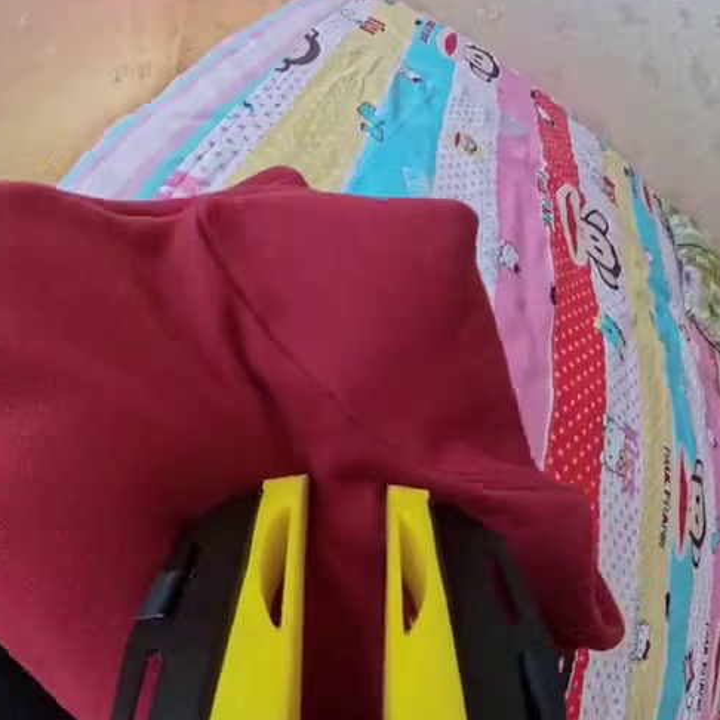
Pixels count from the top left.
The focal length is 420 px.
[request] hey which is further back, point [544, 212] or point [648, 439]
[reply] Point [544, 212].
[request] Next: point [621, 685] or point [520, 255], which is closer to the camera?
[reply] Point [621, 685].
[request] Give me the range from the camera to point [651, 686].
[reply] Roughly 36.5 cm.
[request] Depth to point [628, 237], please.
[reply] Roughly 79.8 cm.
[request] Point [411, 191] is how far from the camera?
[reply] Roughly 52.1 cm.
